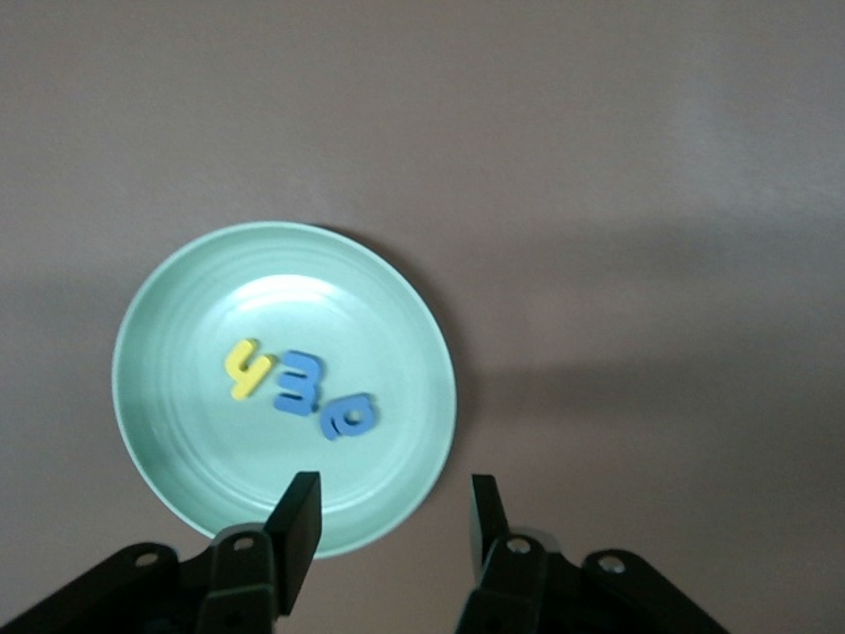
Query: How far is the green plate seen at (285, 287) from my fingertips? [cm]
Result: Approximately 17.8 cm.
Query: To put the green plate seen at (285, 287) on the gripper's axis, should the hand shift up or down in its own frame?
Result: Up.
